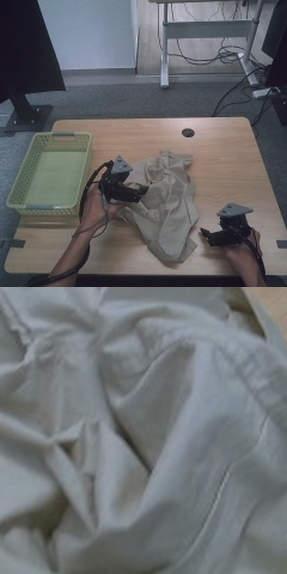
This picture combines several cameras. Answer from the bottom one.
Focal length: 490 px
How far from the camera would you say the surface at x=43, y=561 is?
The z-distance from the camera to the surface at x=43, y=561 is 0.169 m.
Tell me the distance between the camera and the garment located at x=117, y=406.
Measured from the camera, the garment located at x=117, y=406 is 0.207 m away.
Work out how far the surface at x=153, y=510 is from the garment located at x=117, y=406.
Between the surface at x=153, y=510 and the garment located at x=117, y=406, the distance is 0.064 m.
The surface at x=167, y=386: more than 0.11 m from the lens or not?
Yes
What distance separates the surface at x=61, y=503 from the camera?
In camera coordinates, the surface at x=61, y=503 has a depth of 0.194 m.
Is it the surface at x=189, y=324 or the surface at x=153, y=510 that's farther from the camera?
Out of the surface at x=189, y=324 and the surface at x=153, y=510, the one further from the camera is the surface at x=189, y=324.
